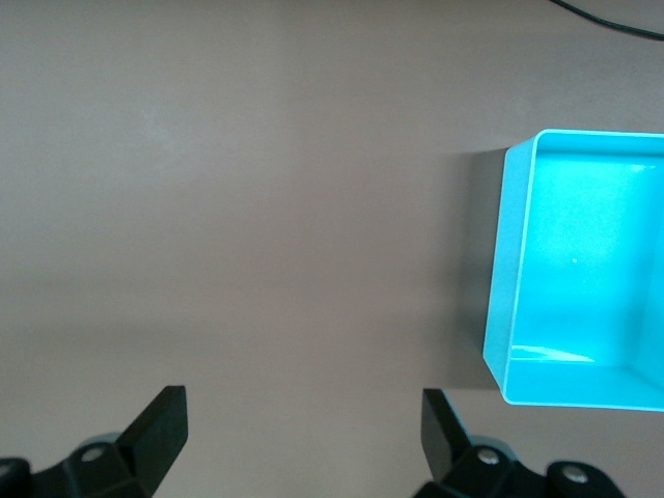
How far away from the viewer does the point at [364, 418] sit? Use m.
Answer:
It's roughly 0.592 m from the lens.
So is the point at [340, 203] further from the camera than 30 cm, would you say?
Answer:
yes
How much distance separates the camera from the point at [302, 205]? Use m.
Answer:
The camera is 0.547 m from the point at [302, 205].
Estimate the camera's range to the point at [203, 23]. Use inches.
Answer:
The depth is 20.3 in.
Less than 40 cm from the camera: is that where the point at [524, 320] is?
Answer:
no
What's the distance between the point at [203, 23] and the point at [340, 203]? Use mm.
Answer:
It's about 293 mm.
